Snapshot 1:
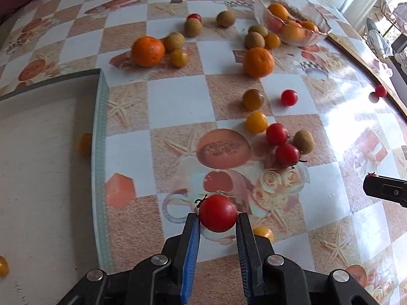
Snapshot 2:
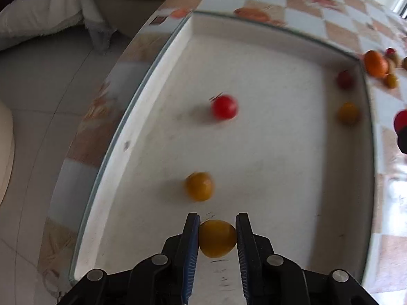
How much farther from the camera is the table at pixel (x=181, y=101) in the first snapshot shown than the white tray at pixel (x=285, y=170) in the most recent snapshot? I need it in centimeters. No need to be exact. 4 centimeters.
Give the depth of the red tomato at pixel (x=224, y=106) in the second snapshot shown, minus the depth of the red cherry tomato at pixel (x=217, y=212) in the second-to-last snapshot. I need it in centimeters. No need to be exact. 6 centimeters.
